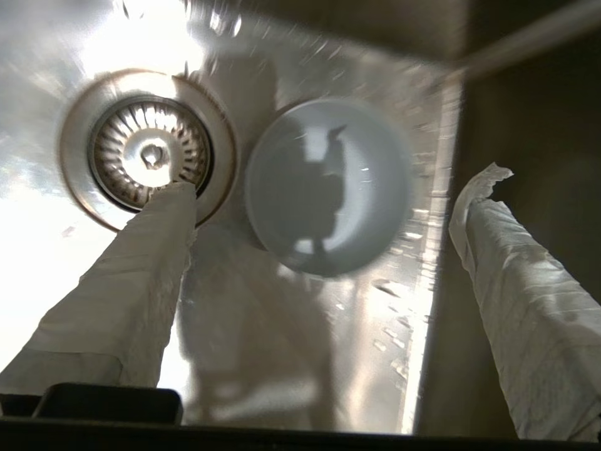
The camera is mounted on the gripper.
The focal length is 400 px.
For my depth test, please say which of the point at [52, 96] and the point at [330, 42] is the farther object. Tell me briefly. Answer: The point at [330, 42] is farther.
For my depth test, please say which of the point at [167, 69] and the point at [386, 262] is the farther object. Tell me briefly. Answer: The point at [386, 262] is farther.
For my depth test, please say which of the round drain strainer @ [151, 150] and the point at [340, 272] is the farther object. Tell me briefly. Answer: The point at [340, 272] is farther.
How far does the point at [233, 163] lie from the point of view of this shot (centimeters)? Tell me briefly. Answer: Close to 31 cm.
